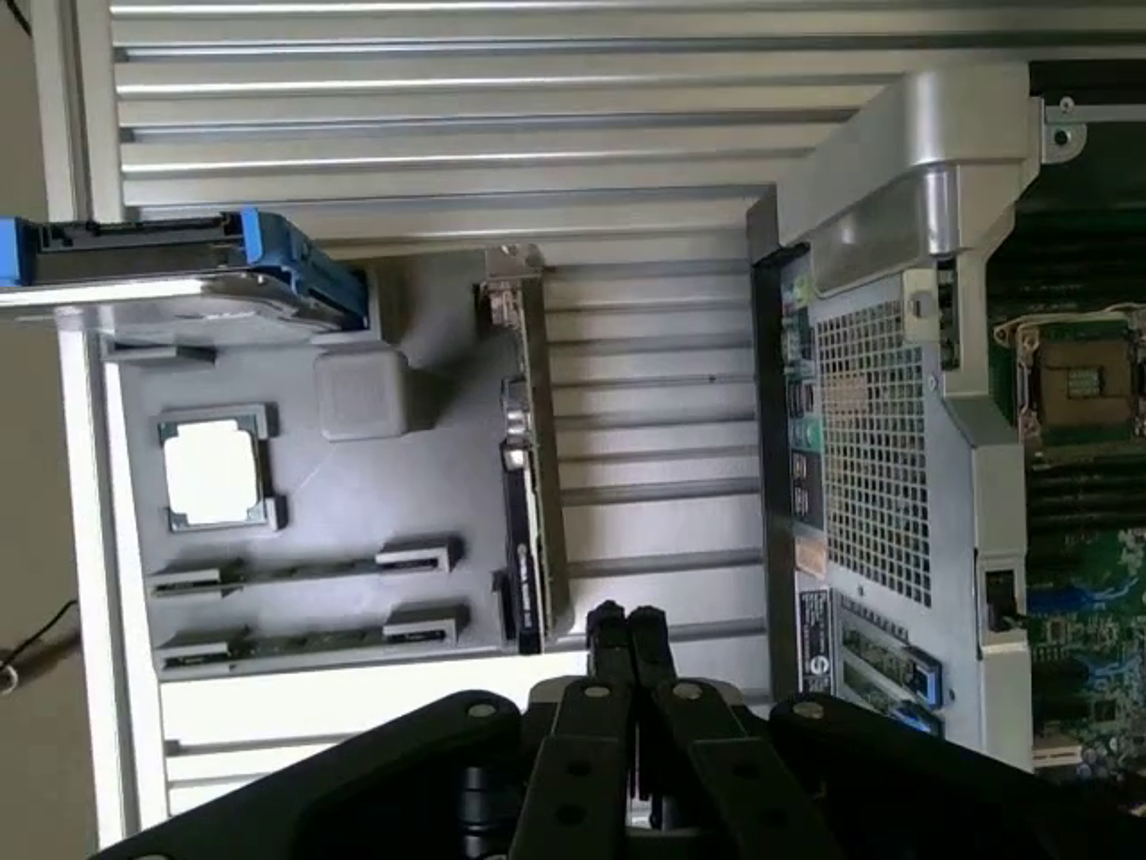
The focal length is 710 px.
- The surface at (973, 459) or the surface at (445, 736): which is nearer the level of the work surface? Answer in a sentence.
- It's the surface at (973, 459).
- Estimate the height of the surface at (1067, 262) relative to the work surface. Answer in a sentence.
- It's 0.6 in up.
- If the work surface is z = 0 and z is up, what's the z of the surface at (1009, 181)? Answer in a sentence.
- Its height is 6.4 in.
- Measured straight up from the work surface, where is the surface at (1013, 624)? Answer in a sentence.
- Its height is 6.5 in.
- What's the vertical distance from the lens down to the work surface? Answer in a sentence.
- The camera is at 14.7 in.
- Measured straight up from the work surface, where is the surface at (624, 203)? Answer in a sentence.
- Its height is 0.0 in.
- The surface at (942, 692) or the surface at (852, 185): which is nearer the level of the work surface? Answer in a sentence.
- It's the surface at (852, 185).
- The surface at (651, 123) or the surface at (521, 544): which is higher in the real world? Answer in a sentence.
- It's the surface at (521, 544).
